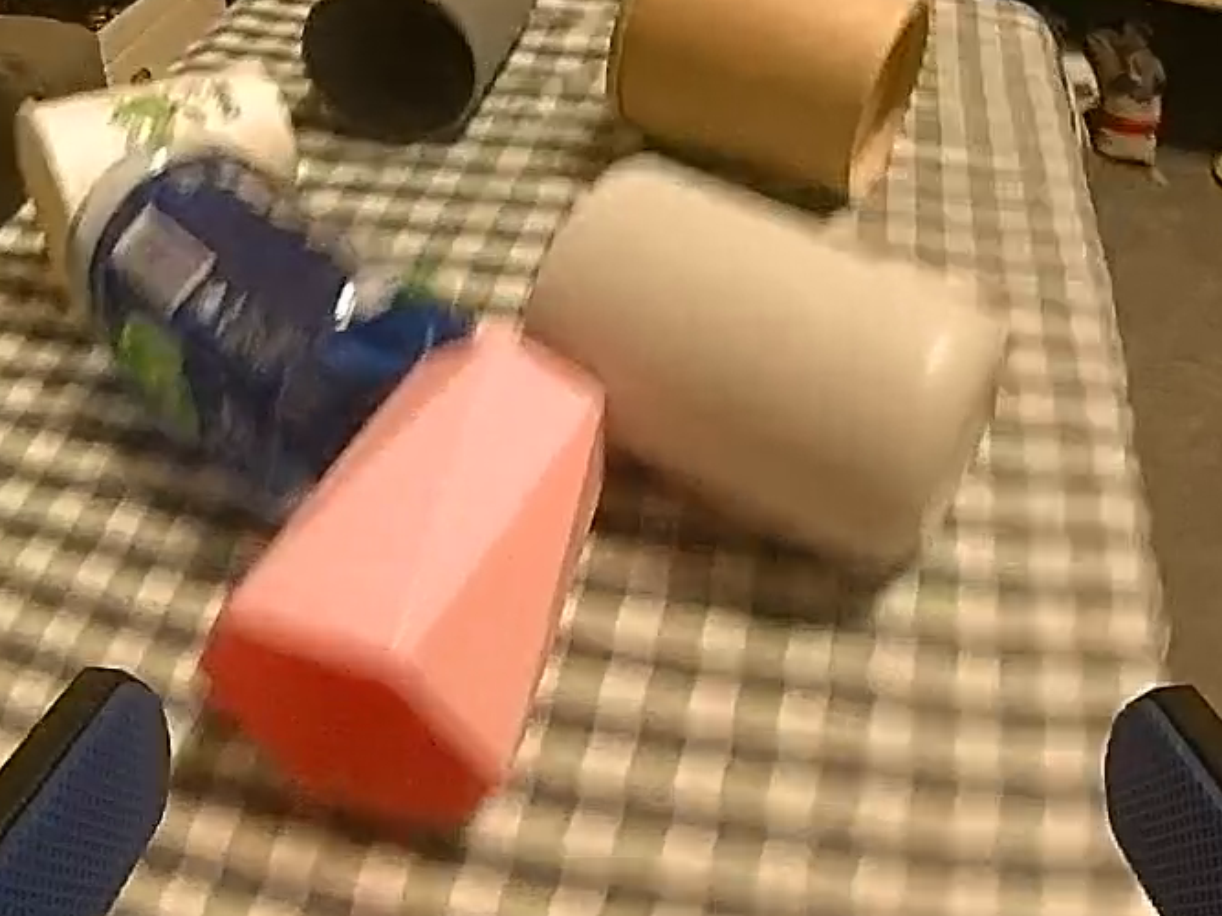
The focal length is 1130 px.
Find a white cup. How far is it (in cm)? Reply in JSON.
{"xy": [801, 378], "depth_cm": 24.2}
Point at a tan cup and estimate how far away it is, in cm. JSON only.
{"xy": [759, 55], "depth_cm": 35.3}
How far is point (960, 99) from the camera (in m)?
0.442
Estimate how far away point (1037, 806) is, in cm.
22.1
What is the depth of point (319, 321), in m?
0.244
